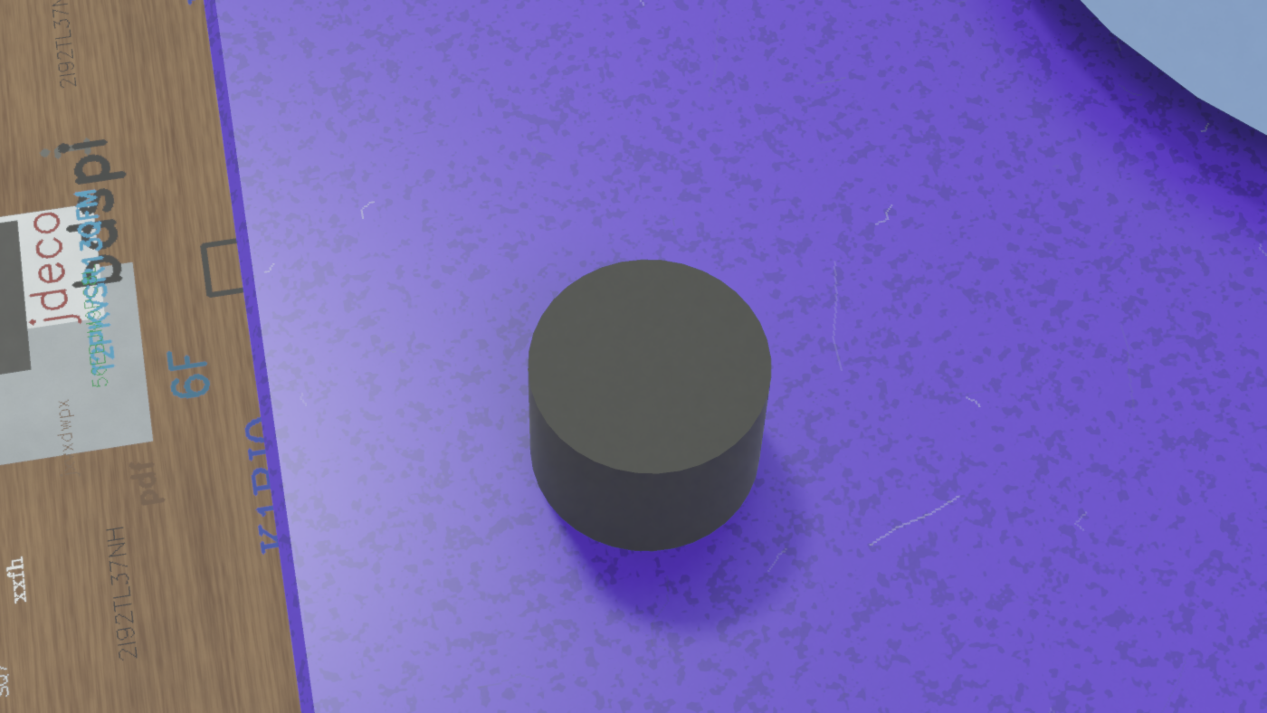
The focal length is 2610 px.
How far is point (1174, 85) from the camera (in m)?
0.435
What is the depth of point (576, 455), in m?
0.372
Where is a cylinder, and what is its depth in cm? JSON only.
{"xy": [647, 404], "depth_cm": 37.4}
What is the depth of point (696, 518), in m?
0.386
